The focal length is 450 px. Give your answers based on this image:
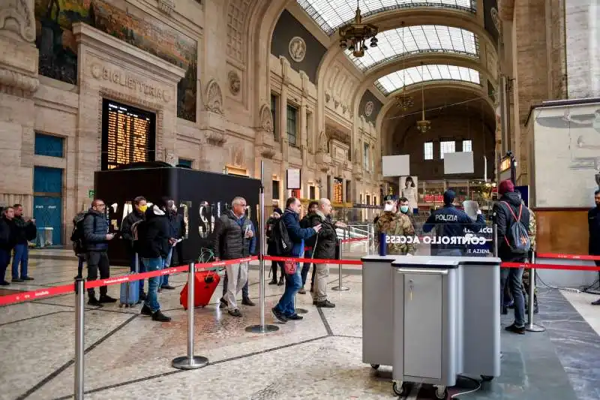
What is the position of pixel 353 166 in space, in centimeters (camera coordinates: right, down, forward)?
(456, -287, 3834)

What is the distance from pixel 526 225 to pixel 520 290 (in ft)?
2.55

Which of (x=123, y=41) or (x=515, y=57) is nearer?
(x=515, y=57)

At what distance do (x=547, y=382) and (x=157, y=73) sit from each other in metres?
15.8

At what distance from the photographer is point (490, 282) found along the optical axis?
344 cm

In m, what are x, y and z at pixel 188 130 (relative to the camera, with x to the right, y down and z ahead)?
(-4.44, -2.78, 18.00)

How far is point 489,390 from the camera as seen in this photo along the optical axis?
3.32m

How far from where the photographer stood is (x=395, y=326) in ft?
10.8

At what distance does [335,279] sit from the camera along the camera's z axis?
31.3ft

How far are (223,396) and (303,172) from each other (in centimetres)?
2517

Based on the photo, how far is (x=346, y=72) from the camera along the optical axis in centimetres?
3550

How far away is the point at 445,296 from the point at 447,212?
2.88m

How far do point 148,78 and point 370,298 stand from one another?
47.8 feet

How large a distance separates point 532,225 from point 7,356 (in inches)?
232

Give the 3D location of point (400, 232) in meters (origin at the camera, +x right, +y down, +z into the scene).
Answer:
(1.28, 0.41, 5.73)

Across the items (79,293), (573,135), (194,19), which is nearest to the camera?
(79,293)

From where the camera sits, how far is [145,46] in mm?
15836

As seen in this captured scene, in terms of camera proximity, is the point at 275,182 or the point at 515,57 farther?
the point at 275,182

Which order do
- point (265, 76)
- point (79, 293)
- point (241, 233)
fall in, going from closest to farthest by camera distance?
point (79, 293) → point (241, 233) → point (265, 76)

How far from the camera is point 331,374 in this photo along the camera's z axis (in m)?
3.74

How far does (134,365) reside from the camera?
400 centimetres

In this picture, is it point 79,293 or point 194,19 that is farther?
point 194,19

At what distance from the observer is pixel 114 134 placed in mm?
14828
